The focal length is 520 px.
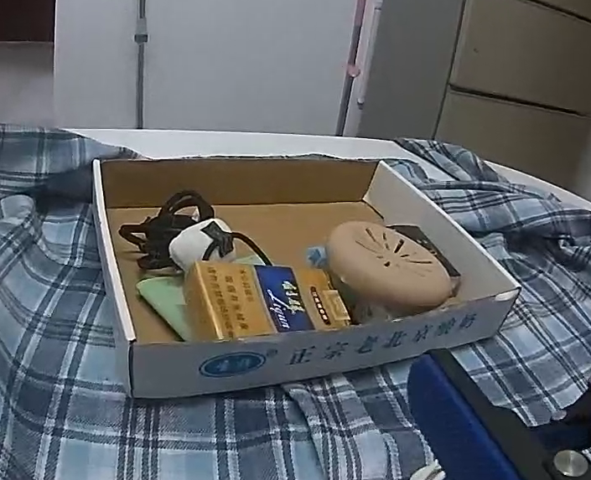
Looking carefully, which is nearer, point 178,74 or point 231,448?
point 231,448

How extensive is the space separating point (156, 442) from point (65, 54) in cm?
136.1

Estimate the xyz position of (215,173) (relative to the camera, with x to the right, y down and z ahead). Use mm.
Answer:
(-60, -49, 380)

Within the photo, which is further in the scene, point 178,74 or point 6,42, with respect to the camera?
point 6,42

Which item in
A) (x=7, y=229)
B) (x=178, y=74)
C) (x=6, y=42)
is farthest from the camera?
(x=6, y=42)

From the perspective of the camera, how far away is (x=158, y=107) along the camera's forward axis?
56.74 inches

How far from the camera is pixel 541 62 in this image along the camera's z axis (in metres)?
1.119

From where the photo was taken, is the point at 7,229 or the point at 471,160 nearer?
the point at 7,229

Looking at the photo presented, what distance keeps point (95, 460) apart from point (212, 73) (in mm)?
1376

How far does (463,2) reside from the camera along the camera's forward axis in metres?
1.025

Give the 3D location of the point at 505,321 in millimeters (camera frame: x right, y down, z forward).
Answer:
(153, 59, 348)

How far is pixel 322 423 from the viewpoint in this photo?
239mm

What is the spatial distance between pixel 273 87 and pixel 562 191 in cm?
105.6

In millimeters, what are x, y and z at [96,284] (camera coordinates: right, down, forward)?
(-119, 28, 294)

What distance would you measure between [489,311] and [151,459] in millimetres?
212

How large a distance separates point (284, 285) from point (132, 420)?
0.106 meters

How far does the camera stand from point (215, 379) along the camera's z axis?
0.233m

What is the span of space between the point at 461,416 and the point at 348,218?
33.5cm

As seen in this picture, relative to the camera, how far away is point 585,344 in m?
0.341

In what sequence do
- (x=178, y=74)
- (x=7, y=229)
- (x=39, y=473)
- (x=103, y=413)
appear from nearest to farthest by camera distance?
(x=39, y=473)
(x=103, y=413)
(x=7, y=229)
(x=178, y=74)

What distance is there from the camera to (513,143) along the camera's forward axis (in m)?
1.230

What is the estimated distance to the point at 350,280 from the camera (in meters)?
0.283

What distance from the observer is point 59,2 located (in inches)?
47.09
